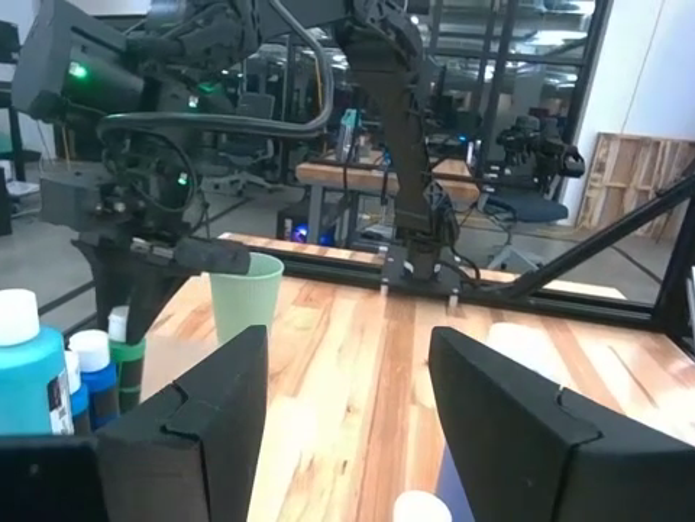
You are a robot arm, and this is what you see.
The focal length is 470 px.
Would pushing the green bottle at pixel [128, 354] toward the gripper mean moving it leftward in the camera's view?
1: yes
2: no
2: no

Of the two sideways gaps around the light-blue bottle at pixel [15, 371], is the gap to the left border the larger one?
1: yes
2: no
2: no

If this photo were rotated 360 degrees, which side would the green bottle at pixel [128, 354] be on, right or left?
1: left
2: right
1: left

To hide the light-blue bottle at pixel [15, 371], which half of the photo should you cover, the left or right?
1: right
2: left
2: left

